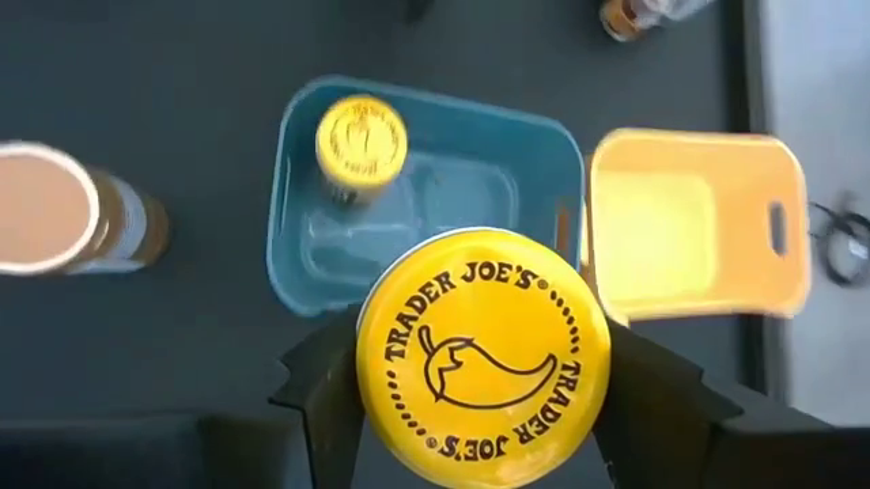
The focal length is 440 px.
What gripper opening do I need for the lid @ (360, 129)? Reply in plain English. Measured across, the lid @ (360, 129) comes to 49 millimeters.
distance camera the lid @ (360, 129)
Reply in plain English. The lid @ (360, 129) is at a depth of 242 millimeters.
